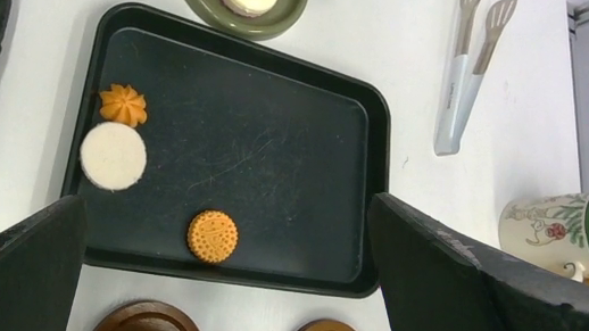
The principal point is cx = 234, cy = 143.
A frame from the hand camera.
> Using the camera axes x right, y down, z forward, what are the x, y, z coordinates of the white mug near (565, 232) in centimeters?
(39.1, 10.5, 57.4)
